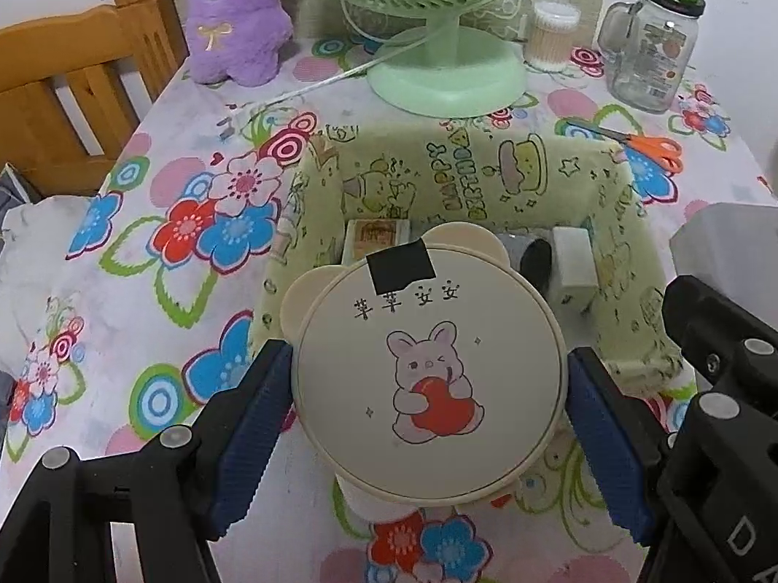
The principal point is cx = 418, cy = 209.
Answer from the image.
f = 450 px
(1) Give me the signed offset of the purple plush from the camera along each of the axes x right, y down, z forward, in meters.
Solution: (-0.204, -0.220, 0.414)
